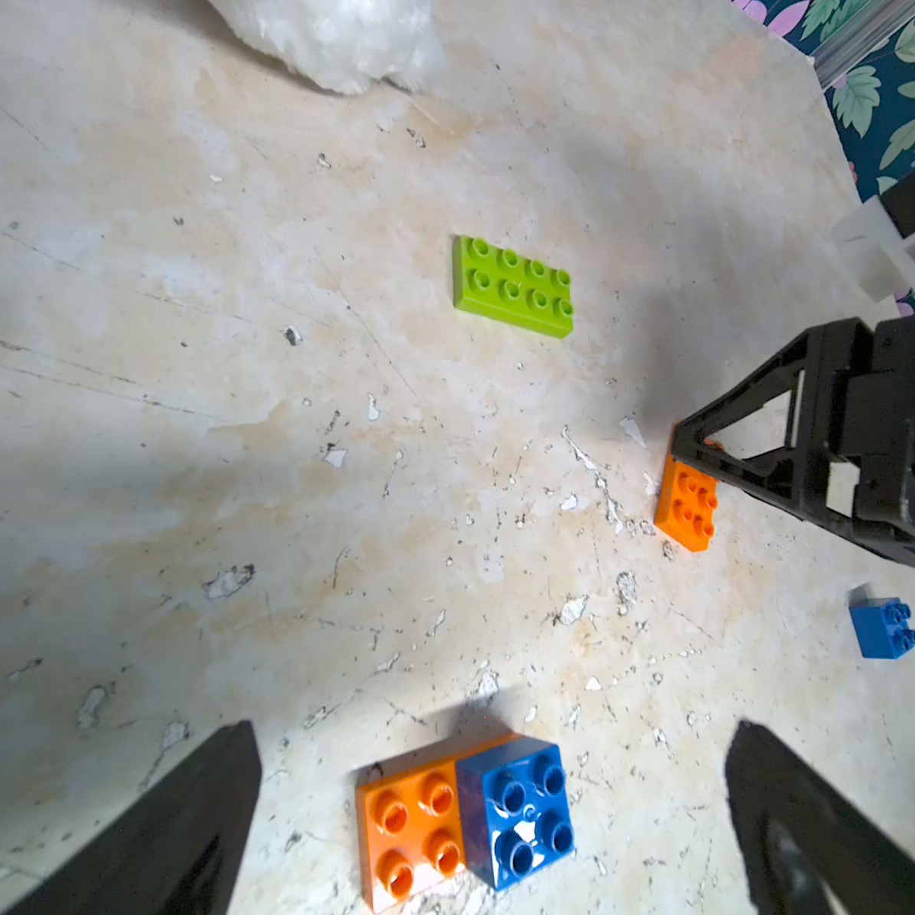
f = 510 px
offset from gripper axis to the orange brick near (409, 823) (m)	left by 0.03, then down by 0.08
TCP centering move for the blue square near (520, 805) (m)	right by 0.01, then down by 0.08
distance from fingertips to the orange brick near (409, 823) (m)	0.10
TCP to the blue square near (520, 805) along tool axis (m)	0.04
